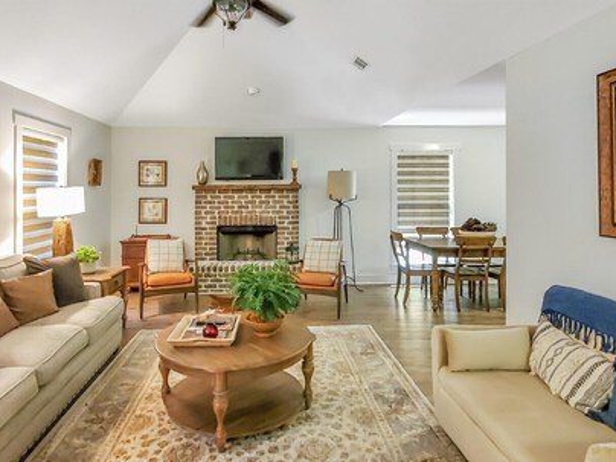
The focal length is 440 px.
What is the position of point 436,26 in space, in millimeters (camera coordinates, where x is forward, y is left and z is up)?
(3368, -945, 1518)

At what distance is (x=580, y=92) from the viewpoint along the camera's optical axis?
266cm

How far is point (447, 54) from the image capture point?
146 inches

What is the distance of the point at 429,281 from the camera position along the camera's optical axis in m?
6.38

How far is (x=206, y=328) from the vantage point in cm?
266

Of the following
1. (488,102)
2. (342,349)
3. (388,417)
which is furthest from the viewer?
(488,102)

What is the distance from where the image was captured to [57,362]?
248cm

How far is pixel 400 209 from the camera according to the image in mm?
6977

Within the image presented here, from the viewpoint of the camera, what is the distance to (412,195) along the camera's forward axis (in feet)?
23.0

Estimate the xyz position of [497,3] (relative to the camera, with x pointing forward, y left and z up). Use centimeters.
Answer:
(283, -116, 141)

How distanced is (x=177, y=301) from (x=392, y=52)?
12.5ft

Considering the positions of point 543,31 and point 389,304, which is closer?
point 543,31

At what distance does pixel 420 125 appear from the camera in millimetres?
6944

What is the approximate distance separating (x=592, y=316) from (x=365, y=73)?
3431mm

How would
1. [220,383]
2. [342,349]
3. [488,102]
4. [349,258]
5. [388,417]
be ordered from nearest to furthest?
[220,383] < [388,417] < [342,349] < [488,102] < [349,258]

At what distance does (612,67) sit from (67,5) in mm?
3373

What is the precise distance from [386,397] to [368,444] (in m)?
0.61

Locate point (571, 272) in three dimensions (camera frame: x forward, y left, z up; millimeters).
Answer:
(2804, -1579, -249)

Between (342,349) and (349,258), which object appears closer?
(342,349)

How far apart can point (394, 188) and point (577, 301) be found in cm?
459

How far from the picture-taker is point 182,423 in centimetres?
244

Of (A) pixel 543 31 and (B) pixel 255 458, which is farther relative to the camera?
(A) pixel 543 31

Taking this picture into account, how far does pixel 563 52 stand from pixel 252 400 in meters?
2.83
